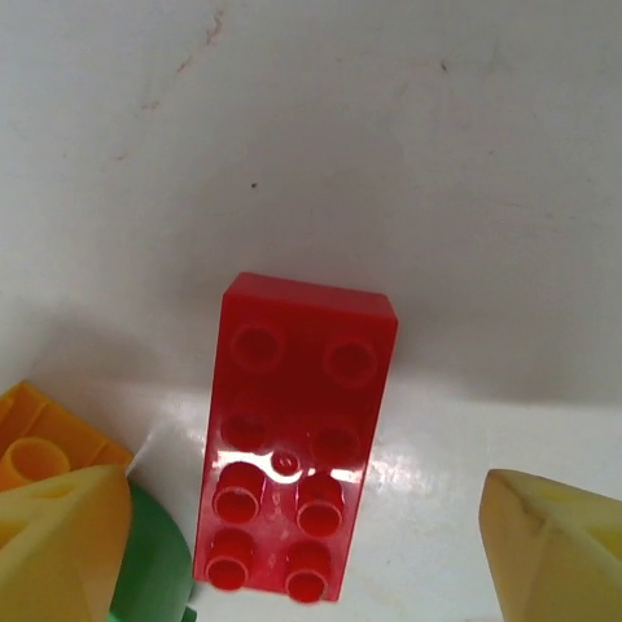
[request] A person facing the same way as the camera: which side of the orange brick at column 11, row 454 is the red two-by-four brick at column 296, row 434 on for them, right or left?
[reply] right
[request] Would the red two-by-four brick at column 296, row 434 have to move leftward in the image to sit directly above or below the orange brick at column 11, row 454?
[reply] yes
